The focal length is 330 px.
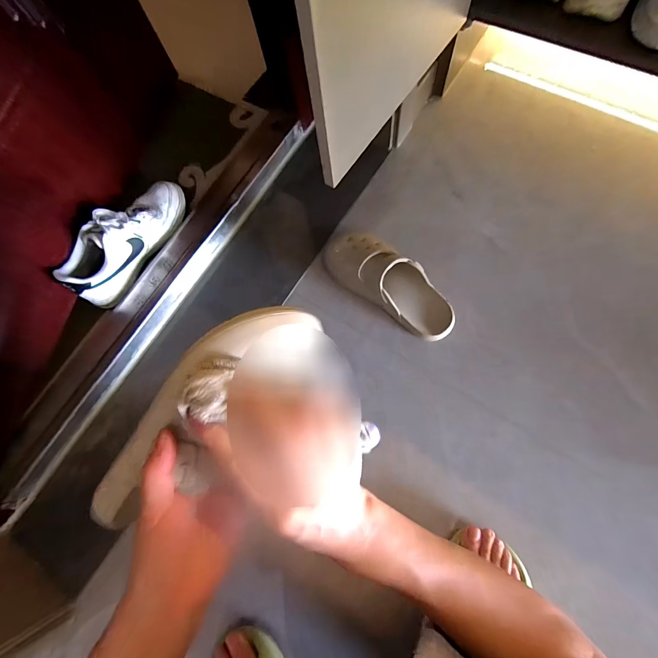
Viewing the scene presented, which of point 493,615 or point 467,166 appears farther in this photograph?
point 467,166

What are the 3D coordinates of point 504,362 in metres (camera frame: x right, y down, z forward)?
(0.304, 0.059, 0.574)

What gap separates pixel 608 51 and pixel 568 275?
36.7 cm

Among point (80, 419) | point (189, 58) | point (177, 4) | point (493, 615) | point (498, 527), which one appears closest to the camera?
point (493, 615)

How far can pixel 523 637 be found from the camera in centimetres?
24.4

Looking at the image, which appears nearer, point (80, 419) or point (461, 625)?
point (461, 625)

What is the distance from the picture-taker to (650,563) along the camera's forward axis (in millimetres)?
471

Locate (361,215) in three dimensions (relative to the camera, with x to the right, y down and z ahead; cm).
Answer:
(6.4, -22.4, 65.4)

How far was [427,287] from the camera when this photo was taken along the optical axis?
22.70 inches

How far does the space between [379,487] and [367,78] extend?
58.2 centimetres

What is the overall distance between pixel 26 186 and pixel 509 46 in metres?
1.662

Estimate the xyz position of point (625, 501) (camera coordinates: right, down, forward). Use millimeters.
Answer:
(446, 260, 499)

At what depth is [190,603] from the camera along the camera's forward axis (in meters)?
0.237

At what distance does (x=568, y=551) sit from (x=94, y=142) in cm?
101.3

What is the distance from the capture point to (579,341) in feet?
1.869

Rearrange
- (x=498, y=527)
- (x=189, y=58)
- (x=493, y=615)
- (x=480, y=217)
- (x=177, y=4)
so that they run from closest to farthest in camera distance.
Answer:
(x=493, y=615)
(x=498, y=527)
(x=480, y=217)
(x=177, y=4)
(x=189, y=58)

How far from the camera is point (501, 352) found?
0.579 m

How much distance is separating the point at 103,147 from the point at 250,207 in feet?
0.899

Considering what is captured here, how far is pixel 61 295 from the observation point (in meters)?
0.584

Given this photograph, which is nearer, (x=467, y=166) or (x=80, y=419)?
(x=80, y=419)

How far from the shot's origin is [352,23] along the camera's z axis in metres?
0.345

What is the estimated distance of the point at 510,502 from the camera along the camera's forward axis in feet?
1.668

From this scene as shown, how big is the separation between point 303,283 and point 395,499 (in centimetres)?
39.9
